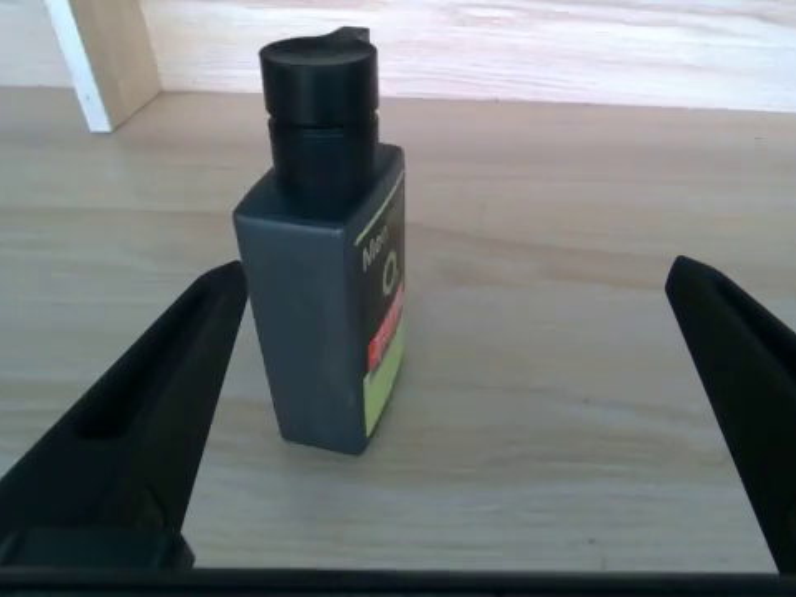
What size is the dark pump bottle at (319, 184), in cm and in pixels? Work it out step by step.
Real size ≈ 14.2 cm
Edge pixels: (319, 37), (319, 446)
Size in pixels = 446 − 37 = 409 px
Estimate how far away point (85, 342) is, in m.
0.25
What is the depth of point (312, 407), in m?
0.20
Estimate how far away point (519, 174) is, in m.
0.39
